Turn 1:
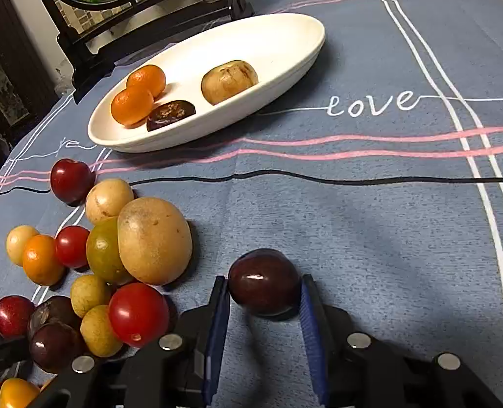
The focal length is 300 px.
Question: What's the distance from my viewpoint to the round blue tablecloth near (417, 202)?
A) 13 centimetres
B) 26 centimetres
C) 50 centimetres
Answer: A)

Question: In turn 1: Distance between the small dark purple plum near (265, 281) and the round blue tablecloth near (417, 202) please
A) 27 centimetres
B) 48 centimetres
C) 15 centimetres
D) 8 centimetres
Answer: D)

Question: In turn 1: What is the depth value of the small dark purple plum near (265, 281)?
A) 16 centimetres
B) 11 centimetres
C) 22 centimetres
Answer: B)

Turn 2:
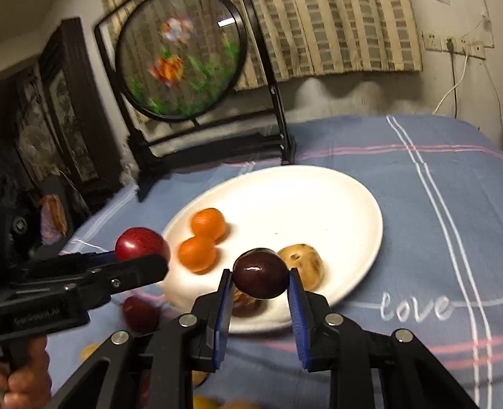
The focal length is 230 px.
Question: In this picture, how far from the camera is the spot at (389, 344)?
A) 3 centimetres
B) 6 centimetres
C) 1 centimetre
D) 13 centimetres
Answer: B)

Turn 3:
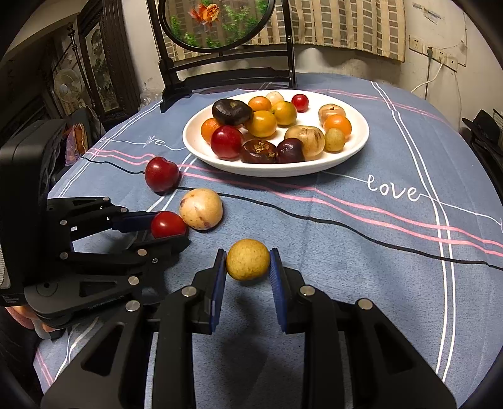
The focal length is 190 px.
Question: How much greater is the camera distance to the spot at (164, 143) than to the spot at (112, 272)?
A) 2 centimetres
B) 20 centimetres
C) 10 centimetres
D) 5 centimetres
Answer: B)

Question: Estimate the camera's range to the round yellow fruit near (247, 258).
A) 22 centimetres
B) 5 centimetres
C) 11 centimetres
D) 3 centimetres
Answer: C)

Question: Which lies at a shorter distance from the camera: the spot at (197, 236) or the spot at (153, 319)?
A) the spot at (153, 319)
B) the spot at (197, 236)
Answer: A)

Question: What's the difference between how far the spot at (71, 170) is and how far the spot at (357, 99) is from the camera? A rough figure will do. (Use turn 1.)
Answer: 4 centimetres

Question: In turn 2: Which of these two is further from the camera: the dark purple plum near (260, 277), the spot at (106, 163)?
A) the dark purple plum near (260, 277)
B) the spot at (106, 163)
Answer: B)

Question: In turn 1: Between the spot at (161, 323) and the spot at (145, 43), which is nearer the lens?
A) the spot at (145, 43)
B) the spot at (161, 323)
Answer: B)

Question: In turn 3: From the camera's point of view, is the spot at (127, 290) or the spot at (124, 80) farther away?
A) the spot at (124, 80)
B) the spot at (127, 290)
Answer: A)

